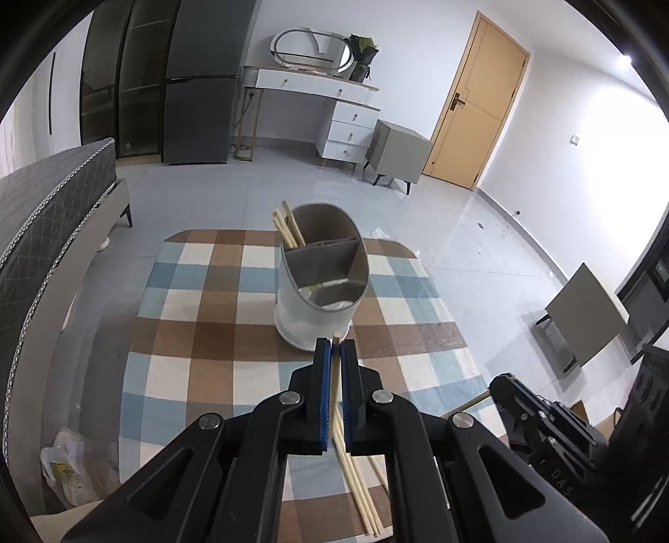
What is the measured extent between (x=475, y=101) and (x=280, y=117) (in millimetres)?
2040

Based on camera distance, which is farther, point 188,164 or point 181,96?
point 188,164

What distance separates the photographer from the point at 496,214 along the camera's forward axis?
96.91 inches

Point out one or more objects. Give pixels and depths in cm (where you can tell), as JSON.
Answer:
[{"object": "plastic bag", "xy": [70, 468]}, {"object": "checked tablecloth", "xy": [200, 326], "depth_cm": 34.8}, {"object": "chopstick", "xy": [333, 384]}, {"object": "grey bed", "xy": [46, 222]}, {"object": "white utensil holder", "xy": [317, 284]}, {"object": "door", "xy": [477, 96], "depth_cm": 186.5}]

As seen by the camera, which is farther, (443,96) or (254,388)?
(443,96)

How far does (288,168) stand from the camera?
67.63 inches

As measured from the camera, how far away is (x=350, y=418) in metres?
0.074

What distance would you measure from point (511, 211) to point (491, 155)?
0.779 m

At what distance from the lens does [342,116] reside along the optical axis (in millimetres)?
1549

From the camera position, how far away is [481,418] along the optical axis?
13.43 inches

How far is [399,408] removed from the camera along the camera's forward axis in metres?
0.073

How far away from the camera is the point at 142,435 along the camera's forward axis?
0.211 metres

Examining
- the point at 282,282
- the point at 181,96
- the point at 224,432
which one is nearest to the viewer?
the point at 224,432

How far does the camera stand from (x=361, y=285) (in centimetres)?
32.6

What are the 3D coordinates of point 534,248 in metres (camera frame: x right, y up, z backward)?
(2.118, 0.390, -2.106)

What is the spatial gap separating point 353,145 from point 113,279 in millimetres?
1762

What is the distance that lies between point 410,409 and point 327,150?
6.455 feet

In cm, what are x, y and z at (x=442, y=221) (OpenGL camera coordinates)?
(79.6, 47.1, -174.2)
